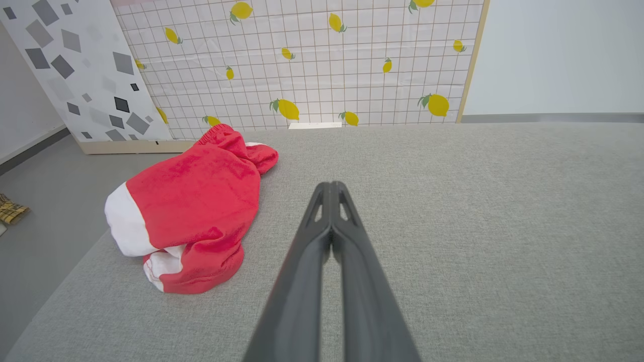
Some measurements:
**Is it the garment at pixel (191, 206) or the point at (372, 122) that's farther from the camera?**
The point at (372, 122).

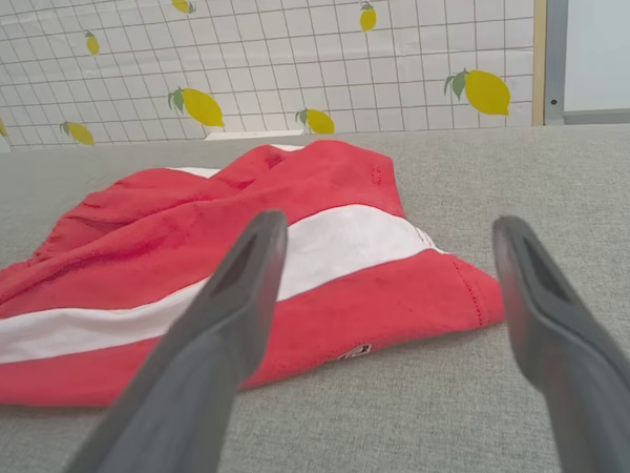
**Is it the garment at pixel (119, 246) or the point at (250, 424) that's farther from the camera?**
The garment at pixel (119, 246).

